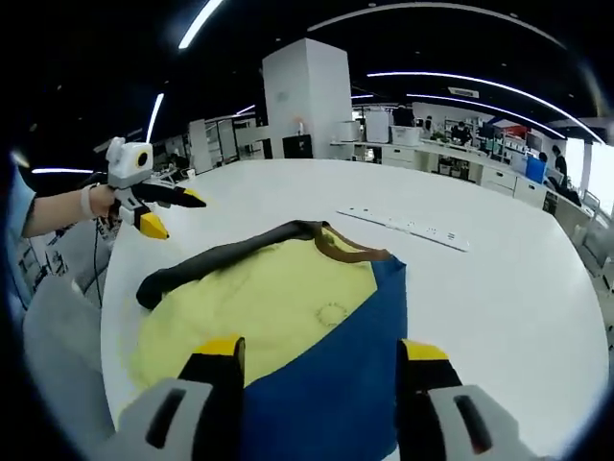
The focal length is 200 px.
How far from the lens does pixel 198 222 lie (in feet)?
1.653

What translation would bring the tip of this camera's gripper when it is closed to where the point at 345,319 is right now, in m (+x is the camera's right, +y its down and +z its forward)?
(0.019, 0.022, 0.075)

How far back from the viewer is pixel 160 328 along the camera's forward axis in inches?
7.01

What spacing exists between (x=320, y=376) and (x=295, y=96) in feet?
10.315

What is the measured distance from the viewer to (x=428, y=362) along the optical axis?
0.237ft

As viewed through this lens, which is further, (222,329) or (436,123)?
(436,123)

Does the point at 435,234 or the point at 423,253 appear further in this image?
the point at 435,234

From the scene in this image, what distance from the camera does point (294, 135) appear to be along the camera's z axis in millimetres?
2619

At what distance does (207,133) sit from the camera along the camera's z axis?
4762mm

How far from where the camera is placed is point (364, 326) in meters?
0.191

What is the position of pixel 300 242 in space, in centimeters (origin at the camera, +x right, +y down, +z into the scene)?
(-2.9, -0.7, 35.0)

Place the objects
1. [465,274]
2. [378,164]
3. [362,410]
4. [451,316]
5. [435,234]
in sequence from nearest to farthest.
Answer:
1. [362,410]
2. [451,316]
3. [465,274]
4. [435,234]
5. [378,164]

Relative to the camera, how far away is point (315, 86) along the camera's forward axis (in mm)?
2170

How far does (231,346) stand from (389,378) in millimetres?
131

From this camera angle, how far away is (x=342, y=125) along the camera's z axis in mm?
2283

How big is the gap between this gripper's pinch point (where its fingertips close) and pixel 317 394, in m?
0.064

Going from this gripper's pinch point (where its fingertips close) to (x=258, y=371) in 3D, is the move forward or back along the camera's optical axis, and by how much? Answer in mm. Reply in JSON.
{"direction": "forward", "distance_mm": 30}

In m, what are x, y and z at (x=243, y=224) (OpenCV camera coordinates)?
(-0.175, -0.052, 0.452)

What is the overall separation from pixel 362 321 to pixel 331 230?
19.4 cm

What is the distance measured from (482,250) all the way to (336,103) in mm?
3153

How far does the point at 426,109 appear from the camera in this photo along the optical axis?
439.4cm

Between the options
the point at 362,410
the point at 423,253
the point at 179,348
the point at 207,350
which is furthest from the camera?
the point at 423,253

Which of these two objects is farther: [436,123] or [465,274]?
[436,123]

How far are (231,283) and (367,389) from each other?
0.226 m

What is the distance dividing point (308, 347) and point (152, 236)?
0.762ft

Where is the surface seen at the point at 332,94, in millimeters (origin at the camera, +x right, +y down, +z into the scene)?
(224, -2292, 2428)

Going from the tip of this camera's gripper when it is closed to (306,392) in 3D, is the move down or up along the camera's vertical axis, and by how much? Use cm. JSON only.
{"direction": "down", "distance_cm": 6.2}
